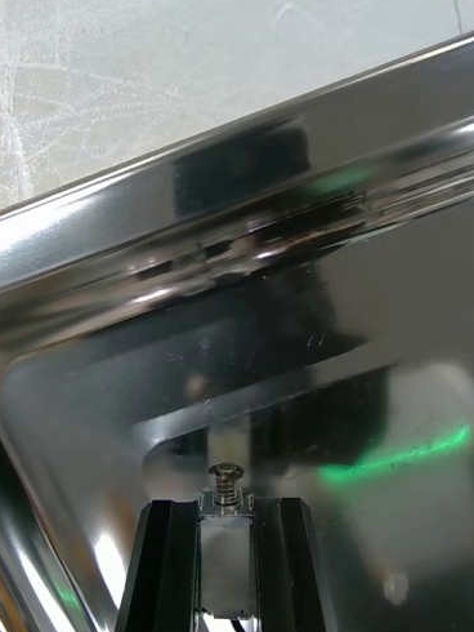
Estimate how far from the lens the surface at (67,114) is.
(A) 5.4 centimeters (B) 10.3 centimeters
B
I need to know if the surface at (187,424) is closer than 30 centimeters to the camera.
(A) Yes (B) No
A
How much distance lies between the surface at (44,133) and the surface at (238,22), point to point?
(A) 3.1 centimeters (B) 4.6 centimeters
B
